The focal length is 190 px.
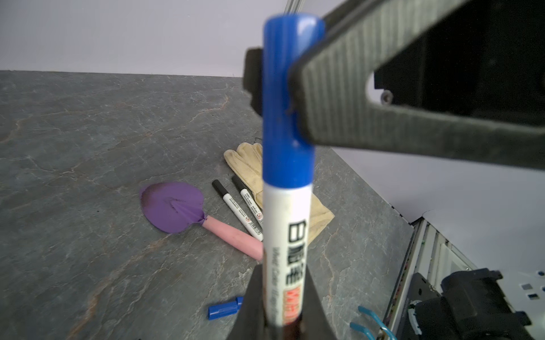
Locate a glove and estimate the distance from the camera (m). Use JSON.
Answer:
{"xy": [245, 159], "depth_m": 0.417}

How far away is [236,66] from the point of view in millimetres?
668

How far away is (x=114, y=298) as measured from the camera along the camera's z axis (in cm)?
21.2

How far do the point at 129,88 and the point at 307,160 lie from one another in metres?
0.54

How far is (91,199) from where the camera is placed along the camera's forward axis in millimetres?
263

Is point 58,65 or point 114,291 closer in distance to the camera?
point 114,291

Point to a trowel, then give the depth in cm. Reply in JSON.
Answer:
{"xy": [174, 206], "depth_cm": 27.7}

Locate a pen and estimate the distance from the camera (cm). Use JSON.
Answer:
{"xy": [287, 235], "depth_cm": 5.0}

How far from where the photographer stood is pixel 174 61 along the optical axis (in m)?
0.52

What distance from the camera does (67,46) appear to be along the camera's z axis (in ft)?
1.22

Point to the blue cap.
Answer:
(290, 102)

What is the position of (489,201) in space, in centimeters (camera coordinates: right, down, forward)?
(53.0, 7.9, 47.5)

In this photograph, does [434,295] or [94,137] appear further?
[434,295]

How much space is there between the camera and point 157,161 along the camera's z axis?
0.34 metres

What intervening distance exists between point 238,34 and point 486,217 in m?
0.84

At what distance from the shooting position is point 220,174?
37.8 centimetres

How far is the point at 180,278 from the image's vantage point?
246 millimetres

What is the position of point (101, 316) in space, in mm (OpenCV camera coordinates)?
(-183, 145, 199)

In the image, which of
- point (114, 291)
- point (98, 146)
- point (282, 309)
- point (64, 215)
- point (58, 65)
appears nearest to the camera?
point (282, 309)

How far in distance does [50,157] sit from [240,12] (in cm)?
55.2

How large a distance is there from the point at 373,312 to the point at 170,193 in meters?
0.35
